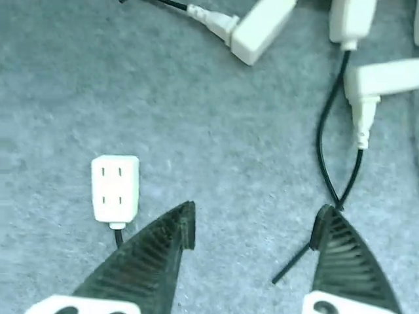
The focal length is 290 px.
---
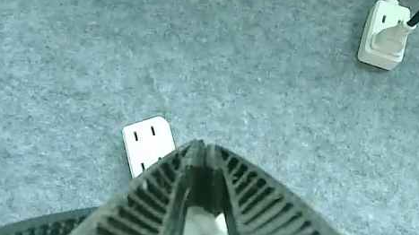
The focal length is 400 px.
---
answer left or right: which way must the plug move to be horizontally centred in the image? left
